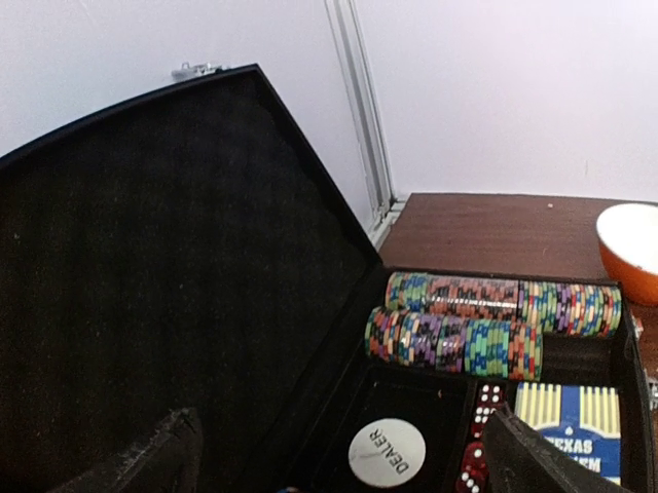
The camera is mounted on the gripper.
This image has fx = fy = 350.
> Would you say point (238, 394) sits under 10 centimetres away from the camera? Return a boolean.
False
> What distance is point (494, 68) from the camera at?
Approximately 37.1 centimetres.
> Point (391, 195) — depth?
I'd say 54.1 centimetres.
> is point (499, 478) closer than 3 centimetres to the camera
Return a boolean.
False
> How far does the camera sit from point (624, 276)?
20.8 centimetres, roughly.
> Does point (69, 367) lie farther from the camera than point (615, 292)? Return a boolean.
False
